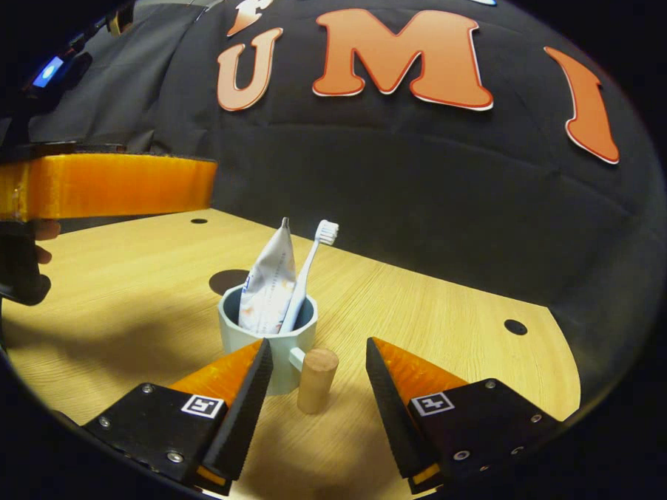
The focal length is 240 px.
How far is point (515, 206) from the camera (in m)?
0.307
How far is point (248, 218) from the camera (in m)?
0.689
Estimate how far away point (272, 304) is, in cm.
16.1
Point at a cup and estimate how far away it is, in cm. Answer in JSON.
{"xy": [292, 343], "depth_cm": 14.4}
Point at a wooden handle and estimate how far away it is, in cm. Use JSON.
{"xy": [308, 397], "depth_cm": 13.2}
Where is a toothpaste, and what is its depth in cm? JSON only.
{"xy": [265, 292], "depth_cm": 16.2}
